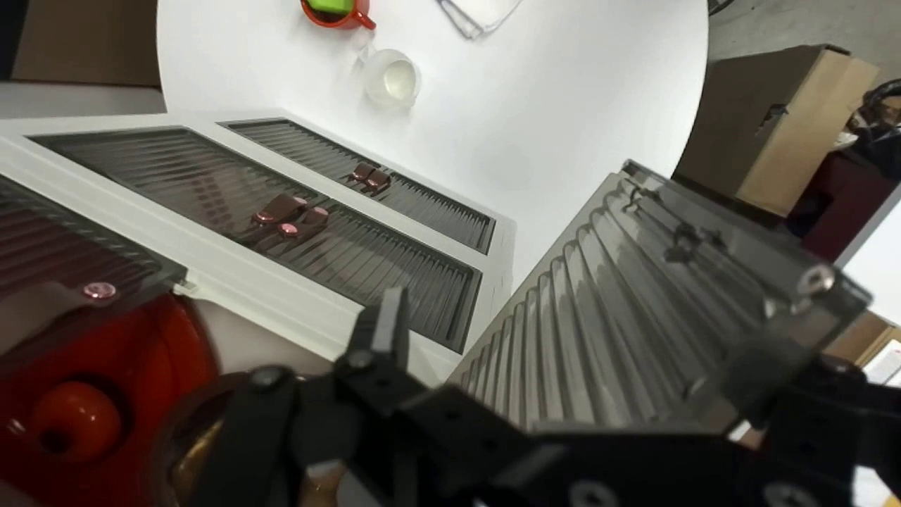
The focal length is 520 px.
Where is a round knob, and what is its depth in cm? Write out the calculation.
Position in the image: (77, 422)
Edge pixels: (43, 394), (108, 449)
Size in the image = √((108 - 43)² + (449 - 394)²) = 85 px
True size ≈ 6.5 cm
Depth = focal length · true size / size in the image = 520 · 6.5 / 85 = 39.8 cm
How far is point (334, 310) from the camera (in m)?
0.38
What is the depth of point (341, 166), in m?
0.77
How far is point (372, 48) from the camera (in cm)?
87.5
